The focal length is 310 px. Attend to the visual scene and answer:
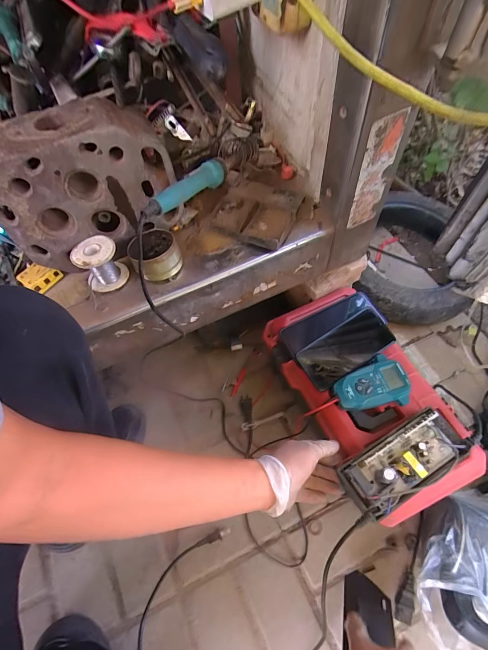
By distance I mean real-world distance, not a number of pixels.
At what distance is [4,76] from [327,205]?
535mm

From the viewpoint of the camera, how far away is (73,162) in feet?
1.160

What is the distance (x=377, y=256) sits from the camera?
82.3 cm

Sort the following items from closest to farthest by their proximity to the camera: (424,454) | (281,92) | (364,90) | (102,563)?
(364,90)
(424,454)
(281,92)
(102,563)

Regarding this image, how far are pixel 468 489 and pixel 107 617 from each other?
0.669m

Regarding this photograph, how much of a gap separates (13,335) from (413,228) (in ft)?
3.003

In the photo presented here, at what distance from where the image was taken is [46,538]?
0.833 ft

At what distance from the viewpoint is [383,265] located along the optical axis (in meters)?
0.813

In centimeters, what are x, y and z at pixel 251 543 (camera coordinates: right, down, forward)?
(1.3, 38.7, 52.3)

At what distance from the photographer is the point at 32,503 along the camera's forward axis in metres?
0.241

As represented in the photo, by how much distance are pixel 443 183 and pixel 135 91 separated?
2.838 feet

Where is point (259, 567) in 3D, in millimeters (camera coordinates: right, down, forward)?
(27, 420, 508)

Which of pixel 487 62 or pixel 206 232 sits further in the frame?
pixel 206 232

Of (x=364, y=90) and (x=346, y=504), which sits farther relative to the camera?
(x=346, y=504)

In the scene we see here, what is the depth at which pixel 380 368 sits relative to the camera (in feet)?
1.516

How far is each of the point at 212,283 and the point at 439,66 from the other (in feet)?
1.038

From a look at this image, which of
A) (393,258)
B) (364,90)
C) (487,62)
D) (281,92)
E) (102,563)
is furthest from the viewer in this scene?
(393,258)

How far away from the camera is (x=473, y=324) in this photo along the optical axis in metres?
0.715

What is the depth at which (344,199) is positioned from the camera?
0.446 metres

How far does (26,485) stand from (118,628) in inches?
17.62

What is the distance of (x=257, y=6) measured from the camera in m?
0.368

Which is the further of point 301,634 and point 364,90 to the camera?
point 301,634

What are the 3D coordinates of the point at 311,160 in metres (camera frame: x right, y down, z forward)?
(0.092, -0.221, 0.449)
